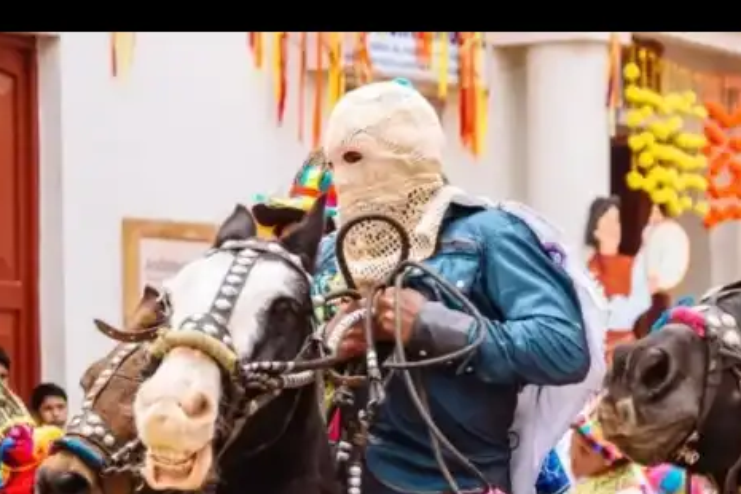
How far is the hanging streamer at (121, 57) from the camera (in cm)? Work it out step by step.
Opposite edges: (123, 32), (123, 76)
True size ≈ 27.9 cm
Size in the image = 76 - 32 = 44 px
Focal length ≈ 2620 px
Depth = focal length · true size / size in the image = 2620 · 27.9 / 44 = 1661.3 cm
